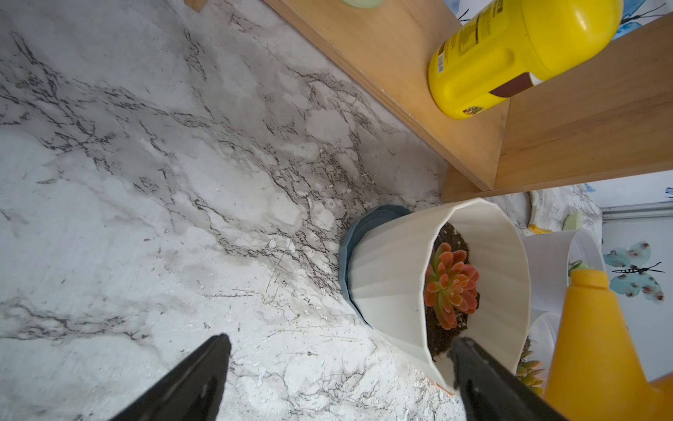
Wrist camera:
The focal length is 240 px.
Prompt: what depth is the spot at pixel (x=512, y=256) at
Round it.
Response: The depth is 22 cm.

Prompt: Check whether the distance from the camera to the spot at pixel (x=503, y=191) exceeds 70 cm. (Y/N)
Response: N

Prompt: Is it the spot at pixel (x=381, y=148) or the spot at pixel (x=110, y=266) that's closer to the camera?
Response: The spot at pixel (x=110, y=266), I think.

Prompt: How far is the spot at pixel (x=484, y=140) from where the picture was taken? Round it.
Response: It's about 28 cm away.

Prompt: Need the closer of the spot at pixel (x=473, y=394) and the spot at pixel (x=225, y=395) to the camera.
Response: Closer: the spot at pixel (x=473, y=394)

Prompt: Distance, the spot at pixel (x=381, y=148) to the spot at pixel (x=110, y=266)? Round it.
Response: I get 28 cm.

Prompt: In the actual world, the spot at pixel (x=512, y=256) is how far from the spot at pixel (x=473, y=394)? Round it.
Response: 18 cm or so.

